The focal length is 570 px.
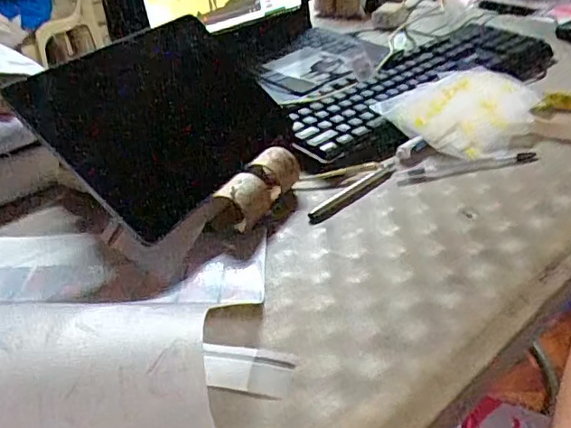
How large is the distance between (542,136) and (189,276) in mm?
421

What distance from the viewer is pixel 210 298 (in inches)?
16.72

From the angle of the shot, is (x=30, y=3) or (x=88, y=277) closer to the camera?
(x=88, y=277)

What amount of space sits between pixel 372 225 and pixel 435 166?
0.386 ft

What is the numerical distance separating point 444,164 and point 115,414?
428 mm

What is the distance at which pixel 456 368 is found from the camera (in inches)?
14.43

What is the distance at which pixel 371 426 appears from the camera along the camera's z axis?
332 millimetres

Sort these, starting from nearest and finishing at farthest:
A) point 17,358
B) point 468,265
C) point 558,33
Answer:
point 17,358, point 468,265, point 558,33

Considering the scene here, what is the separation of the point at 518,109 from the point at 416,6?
0.410 meters

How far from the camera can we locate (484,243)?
478 millimetres

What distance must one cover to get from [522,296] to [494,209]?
4.65 inches

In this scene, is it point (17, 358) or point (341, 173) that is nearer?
point (17, 358)

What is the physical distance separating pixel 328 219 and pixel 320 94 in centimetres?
23.8

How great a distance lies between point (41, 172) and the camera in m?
0.567

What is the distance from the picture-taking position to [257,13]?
92.4cm

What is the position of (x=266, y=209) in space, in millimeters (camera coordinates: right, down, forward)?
(-18, -4, 512)

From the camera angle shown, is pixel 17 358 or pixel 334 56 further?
pixel 334 56

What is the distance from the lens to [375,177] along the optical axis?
0.584 metres

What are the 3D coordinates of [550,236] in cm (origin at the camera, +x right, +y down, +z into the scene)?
(22.7, 1.9, 48.4)

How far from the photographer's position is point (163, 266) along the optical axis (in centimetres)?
45.6

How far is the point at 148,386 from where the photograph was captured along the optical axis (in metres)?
0.276

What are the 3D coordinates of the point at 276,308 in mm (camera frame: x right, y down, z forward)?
(-7, 71, 425)

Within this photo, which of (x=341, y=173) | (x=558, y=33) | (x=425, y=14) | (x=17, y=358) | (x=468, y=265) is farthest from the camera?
(x=425, y=14)
